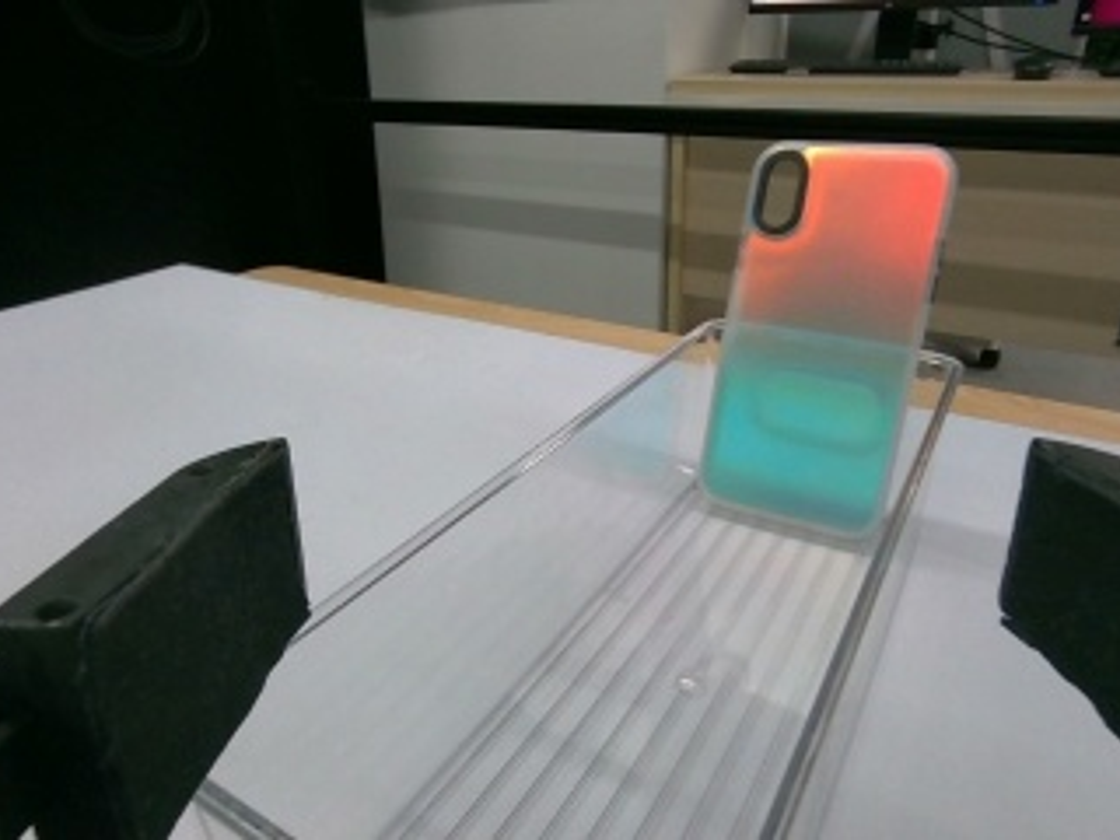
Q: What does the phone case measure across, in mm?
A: Somewhere near 71 millimeters.
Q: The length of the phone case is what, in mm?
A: Estimated 147 millimeters.
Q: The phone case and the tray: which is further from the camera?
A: The phone case, it's more distant.
